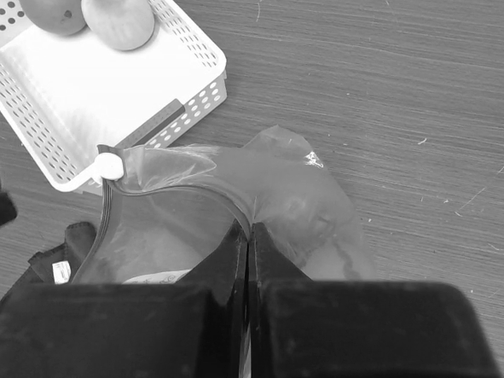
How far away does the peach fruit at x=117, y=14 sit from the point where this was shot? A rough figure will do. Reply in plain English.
The peach fruit at x=117, y=14 sits about 15 inches away.
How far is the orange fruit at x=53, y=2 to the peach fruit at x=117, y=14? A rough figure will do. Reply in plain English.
Approximately 3 inches.
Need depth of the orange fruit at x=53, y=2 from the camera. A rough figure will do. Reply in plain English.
About 15 inches.
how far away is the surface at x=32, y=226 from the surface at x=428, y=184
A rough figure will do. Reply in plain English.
My estimate is 18 inches.
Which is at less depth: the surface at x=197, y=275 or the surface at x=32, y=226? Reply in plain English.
The surface at x=197, y=275, I think.
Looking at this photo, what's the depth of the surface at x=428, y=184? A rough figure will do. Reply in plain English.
Maybe 15 inches.
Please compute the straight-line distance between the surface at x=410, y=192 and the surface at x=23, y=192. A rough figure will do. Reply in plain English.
Roughly 18 inches in a straight line.
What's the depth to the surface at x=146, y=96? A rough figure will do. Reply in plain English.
It's roughly 17 inches from the lens.
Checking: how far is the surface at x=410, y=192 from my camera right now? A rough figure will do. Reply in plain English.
The surface at x=410, y=192 sits about 15 inches away.
